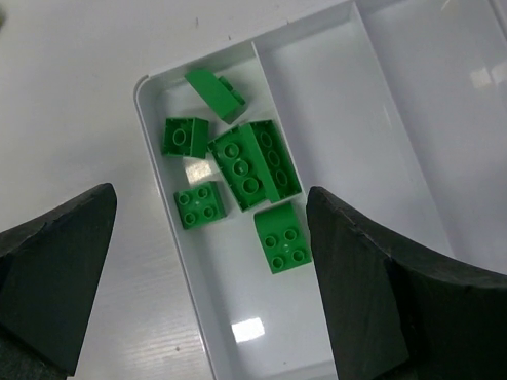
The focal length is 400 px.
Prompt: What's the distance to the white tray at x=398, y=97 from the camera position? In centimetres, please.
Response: 31.2 centimetres

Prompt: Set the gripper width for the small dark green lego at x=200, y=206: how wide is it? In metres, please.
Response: 0.035 metres

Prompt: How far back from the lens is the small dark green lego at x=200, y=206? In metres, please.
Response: 0.319 metres

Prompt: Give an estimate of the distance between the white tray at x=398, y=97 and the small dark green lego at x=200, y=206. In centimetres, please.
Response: 17.7 centimetres

